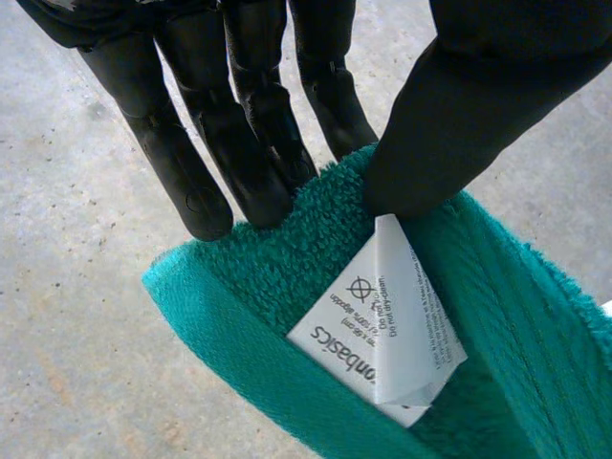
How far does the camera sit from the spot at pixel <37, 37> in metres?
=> 0.836 metres
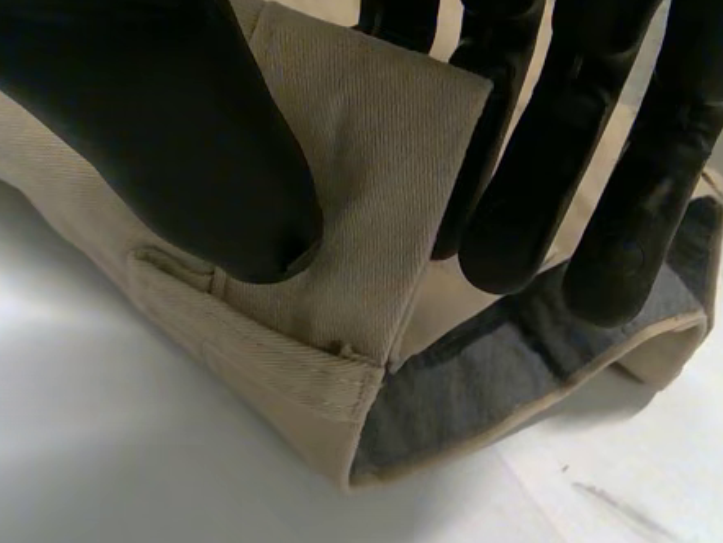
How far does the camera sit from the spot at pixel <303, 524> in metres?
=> 0.143 metres
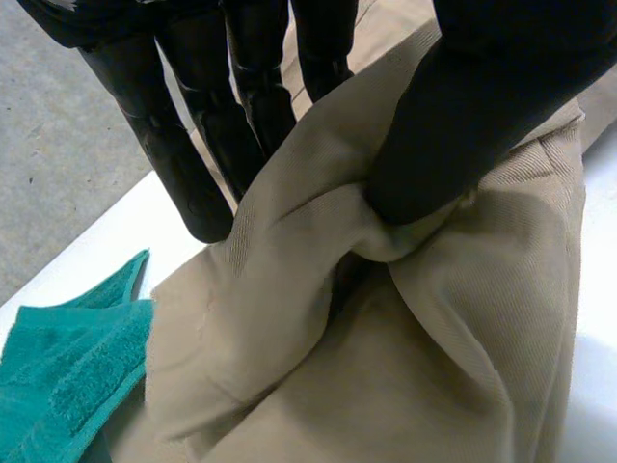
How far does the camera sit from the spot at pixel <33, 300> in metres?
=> 0.472 metres
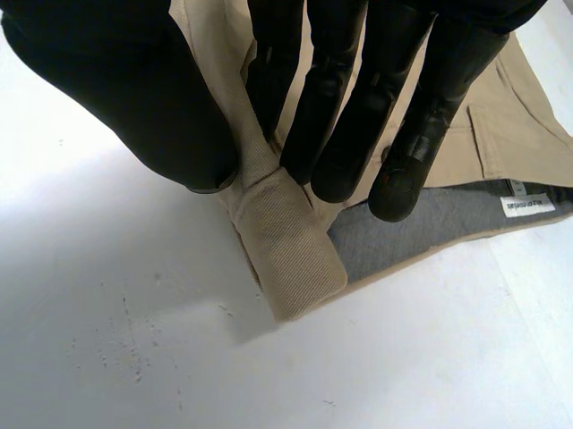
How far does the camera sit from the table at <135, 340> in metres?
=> 0.139 metres
